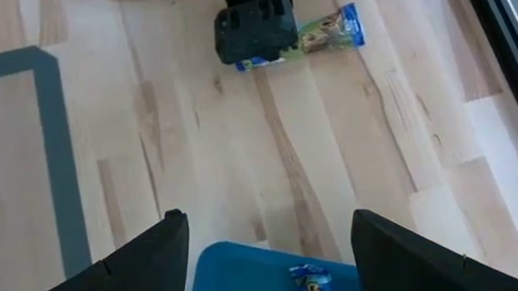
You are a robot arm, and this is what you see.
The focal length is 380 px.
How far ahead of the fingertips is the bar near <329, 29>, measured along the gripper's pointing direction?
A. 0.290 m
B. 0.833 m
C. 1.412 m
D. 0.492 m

A

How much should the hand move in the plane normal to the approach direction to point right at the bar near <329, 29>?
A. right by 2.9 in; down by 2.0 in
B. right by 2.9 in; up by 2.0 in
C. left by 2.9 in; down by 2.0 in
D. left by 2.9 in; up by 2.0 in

B

